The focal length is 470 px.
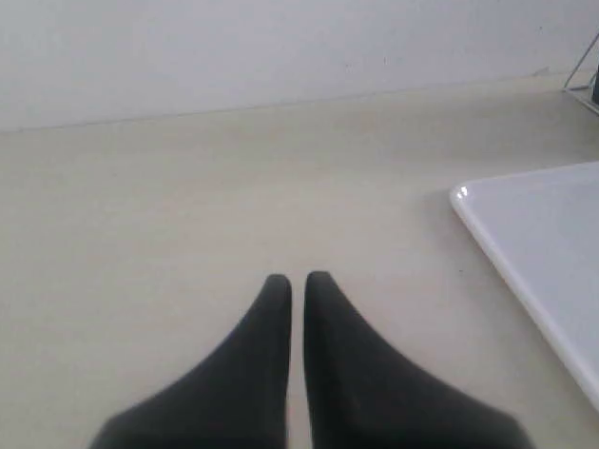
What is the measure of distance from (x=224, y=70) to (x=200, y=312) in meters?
0.384

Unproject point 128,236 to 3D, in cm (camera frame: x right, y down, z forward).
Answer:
(-16.5, 1.1, 45.4)

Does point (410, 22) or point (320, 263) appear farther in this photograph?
point (410, 22)

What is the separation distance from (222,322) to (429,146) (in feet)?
1.057

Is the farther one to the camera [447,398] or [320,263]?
[320,263]

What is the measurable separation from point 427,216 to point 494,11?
1.172 feet

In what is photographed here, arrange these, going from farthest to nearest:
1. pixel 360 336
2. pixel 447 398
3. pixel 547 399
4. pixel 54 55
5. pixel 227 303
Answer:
pixel 54 55 > pixel 227 303 > pixel 547 399 > pixel 360 336 > pixel 447 398

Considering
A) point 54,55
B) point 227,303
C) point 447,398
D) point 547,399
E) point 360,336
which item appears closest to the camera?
point 447,398

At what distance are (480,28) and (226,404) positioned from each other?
681mm

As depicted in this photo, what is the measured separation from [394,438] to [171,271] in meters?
0.377

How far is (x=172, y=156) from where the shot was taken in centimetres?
57.3

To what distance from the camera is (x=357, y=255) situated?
1.315 feet

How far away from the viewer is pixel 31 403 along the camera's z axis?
32.1 cm

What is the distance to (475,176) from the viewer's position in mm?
483

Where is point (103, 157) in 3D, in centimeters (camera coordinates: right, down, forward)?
(-24.7, -8.4, 58.8)

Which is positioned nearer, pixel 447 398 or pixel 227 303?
pixel 447 398

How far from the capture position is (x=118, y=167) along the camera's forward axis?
56.3 centimetres

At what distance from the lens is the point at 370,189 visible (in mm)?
477

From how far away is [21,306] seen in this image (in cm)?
39.5

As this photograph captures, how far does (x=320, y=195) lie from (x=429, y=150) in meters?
0.149

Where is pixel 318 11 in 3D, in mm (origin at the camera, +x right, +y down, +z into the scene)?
(25, -275, 597)

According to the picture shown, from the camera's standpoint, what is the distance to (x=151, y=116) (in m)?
0.666

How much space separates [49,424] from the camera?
30.8 cm
